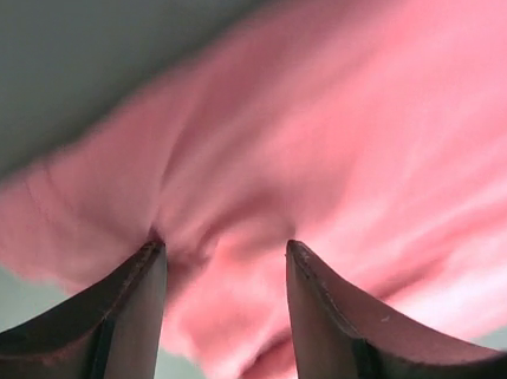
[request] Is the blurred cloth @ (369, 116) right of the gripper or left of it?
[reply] right
